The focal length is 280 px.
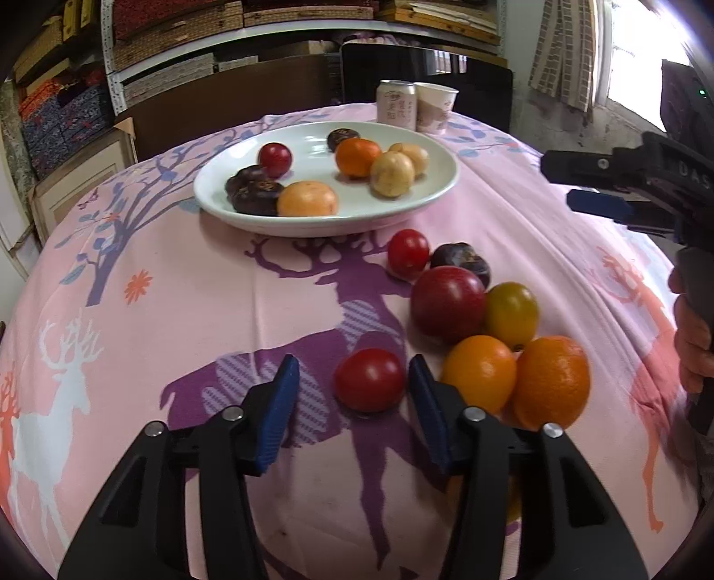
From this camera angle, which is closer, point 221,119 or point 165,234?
point 165,234

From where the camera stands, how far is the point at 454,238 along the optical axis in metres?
0.21

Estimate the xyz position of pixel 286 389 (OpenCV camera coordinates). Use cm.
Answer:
(-2.7, 3.8, 10.3)

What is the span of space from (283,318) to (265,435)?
88 mm

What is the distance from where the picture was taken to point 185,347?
14.2 cm

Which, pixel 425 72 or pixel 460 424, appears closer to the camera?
pixel 460 424

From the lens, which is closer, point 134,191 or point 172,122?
point 134,191

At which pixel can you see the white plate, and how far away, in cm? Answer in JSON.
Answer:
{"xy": [214, 179], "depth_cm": 23.6}

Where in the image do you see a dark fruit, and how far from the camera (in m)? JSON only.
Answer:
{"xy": [464, 257], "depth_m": 0.160}

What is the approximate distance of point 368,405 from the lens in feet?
0.37

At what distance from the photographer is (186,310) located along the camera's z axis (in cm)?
15.9

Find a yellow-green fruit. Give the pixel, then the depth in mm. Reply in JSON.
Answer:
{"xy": [512, 315], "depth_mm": 119}

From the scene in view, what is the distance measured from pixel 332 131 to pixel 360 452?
0.34 m

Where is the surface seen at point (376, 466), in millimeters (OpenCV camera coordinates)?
(10, 76, 105)

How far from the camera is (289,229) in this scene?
0.17 m

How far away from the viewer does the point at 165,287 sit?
0.17 metres

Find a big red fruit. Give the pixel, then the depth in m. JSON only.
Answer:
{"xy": [447, 304], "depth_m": 0.122}

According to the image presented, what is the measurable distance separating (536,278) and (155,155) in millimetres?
1238

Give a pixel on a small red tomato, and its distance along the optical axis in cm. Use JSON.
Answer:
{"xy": [369, 379], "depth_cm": 11.1}

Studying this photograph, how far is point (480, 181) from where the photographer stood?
0.898 ft

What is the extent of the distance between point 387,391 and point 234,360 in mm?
85

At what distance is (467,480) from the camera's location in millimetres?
54
